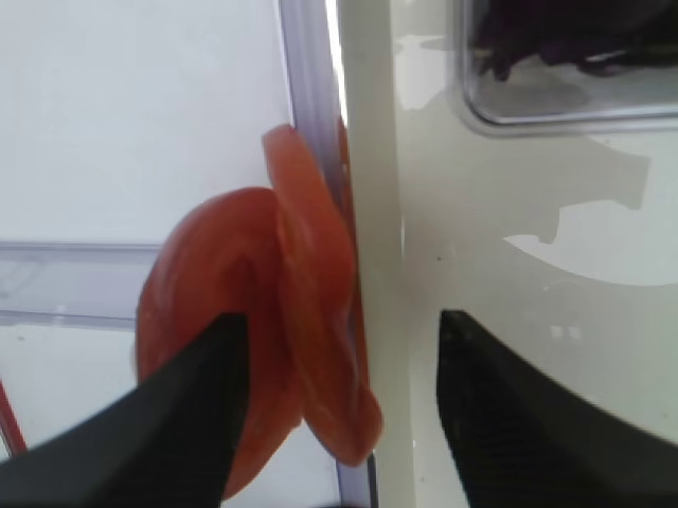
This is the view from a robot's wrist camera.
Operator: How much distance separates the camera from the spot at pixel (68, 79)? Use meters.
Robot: Roughly 0.172 m.
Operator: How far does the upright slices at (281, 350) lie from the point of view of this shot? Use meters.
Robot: Roughly 0.143 m.
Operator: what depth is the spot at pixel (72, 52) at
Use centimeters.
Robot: Roughly 16.8 cm.
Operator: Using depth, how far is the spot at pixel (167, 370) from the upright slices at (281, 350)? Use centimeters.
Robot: Roughly 5.6 cm.
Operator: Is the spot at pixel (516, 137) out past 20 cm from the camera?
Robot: No.
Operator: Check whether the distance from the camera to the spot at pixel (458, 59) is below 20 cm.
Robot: Yes.
